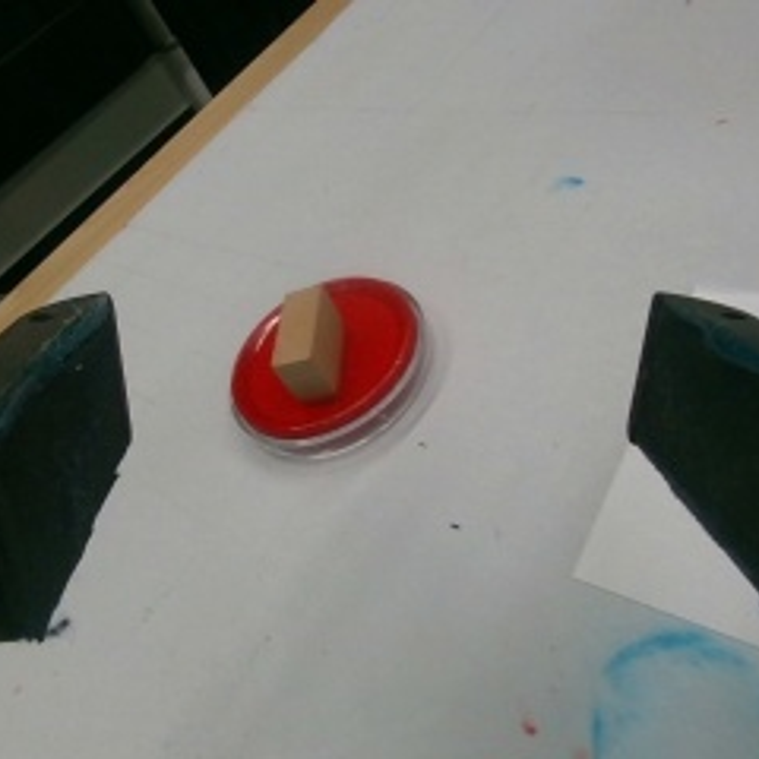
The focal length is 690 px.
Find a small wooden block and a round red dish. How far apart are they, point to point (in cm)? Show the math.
Small wooden block: at (308, 339), depth ≈ 22.8 cm
Round red dish: at (371, 362), depth ≈ 24.3 cm
Gap in the image plane ≈ 2.3 cm
Depth gap = 24.3 - 22.8 = 1.5 cm
Straight-line distance = √(gap in the image plane² + depth gap²) = √(2.3² + 1.5²) = 2.7 cm
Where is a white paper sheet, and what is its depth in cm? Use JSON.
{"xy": [678, 536], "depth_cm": 17.6}
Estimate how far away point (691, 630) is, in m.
0.162
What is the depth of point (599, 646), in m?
0.168
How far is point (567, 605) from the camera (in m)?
0.177
